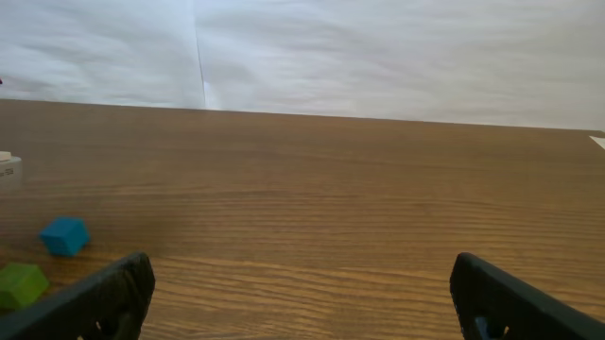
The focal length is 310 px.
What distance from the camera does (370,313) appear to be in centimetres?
26.9

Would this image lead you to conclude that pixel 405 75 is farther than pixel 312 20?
Yes

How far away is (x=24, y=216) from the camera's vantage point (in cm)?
35.9

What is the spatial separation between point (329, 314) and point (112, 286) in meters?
0.218

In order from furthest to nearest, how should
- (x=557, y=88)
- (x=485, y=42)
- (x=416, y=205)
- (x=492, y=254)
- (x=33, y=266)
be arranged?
1. (x=557, y=88)
2. (x=485, y=42)
3. (x=416, y=205)
4. (x=492, y=254)
5. (x=33, y=266)

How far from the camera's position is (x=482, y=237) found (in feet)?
1.154

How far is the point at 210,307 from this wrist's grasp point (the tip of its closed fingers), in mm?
206

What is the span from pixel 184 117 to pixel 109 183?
0.229 metres

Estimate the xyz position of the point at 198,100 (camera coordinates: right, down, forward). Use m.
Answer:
(-0.211, -0.150, 0.638)

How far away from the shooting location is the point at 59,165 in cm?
45.1

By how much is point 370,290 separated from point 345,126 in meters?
0.371

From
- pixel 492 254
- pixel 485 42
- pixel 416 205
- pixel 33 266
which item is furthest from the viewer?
pixel 485 42

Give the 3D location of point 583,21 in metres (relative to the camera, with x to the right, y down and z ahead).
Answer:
(0.468, -0.252, 0.511)

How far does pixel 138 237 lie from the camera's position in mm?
338

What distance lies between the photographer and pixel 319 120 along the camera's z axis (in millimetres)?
617

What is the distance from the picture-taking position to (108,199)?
39.1cm

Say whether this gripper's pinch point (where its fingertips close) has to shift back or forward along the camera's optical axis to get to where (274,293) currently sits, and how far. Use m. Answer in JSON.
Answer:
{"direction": "forward", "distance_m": 0.183}

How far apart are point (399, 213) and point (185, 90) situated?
0.484 m

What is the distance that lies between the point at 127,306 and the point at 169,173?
384 millimetres

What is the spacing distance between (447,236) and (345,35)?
38.5cm

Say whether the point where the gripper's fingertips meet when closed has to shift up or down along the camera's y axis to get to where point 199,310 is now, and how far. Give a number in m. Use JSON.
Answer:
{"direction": "down", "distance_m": 0.088}

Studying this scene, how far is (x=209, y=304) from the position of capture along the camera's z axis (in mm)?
270

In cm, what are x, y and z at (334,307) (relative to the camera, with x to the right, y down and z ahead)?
(2.9, 11.8, 27.2)

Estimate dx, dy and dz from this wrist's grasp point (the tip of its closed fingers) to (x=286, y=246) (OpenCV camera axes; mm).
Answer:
(-16, 49, 233)

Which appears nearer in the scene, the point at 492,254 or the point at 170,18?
the point at 492,254

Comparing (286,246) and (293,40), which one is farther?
(293,40)

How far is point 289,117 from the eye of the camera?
626 mm
